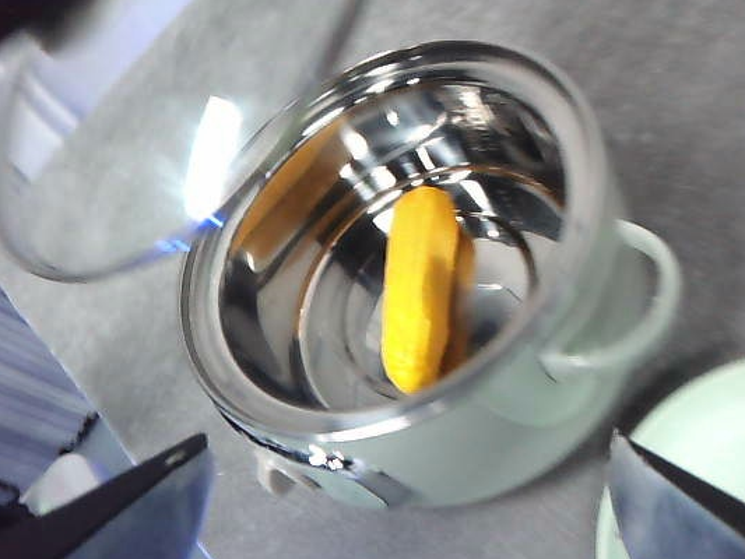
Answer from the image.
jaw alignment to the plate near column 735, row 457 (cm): right 17, then down 11
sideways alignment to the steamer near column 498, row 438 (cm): right 4
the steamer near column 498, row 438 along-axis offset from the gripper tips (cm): 14
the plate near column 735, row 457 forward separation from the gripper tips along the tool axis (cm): 16
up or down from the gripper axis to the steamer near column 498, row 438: down
